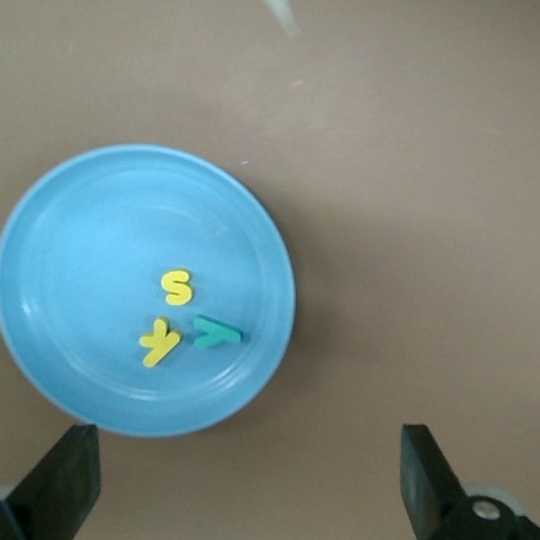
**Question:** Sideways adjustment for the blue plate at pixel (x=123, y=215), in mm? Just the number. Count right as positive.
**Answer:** -98

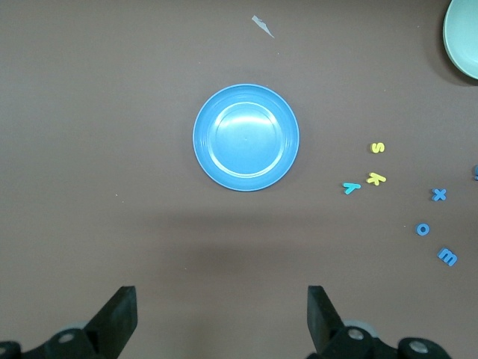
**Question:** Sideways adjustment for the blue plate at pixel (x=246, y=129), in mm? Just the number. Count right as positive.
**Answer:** 20

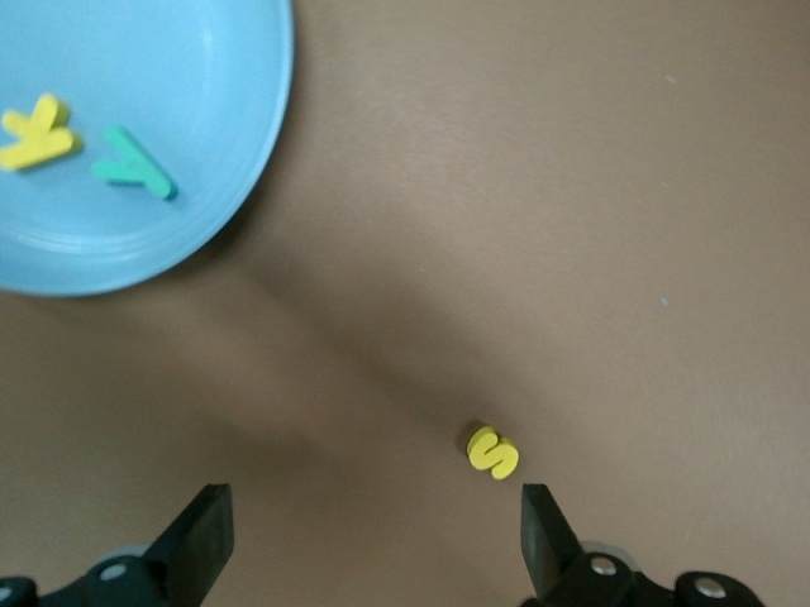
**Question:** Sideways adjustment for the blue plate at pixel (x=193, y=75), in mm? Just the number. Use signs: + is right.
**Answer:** -79

